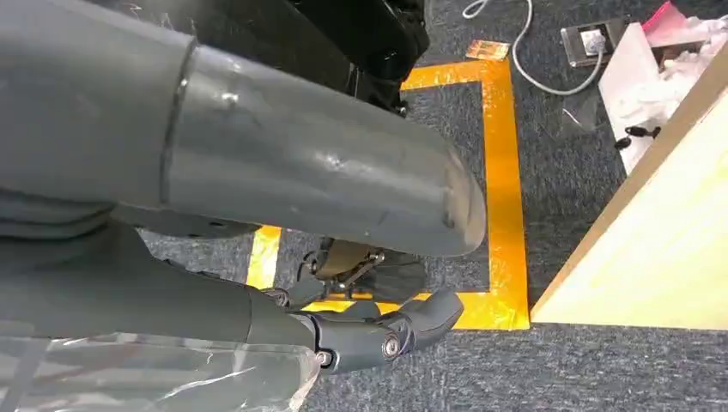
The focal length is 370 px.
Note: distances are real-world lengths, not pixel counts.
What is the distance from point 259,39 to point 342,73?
69mm

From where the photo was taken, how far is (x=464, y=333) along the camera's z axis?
25.70 inches

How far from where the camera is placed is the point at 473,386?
612mm

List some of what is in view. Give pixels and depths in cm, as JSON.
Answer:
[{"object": "carpet", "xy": [549, 162], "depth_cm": 75.1}]

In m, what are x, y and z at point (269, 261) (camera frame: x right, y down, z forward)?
(-0.210, 0.116, 0.815)

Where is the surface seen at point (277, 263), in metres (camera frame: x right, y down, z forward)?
(-0.189, 0.119, 0.809)

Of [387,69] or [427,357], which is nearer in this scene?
[387,69]

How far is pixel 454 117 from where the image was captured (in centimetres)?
86.1

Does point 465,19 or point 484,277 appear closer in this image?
point 484,277

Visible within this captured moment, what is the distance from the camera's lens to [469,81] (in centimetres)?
89.7

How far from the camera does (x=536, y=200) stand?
0.72 m

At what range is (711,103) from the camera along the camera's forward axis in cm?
15.0

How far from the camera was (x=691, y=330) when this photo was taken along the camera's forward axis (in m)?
0.57

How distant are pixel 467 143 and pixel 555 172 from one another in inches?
7.44

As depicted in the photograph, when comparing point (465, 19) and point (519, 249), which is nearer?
point (519, 249)

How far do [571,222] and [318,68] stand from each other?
614 millimetres

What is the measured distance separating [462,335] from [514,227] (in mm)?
227

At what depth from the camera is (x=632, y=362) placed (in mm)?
572
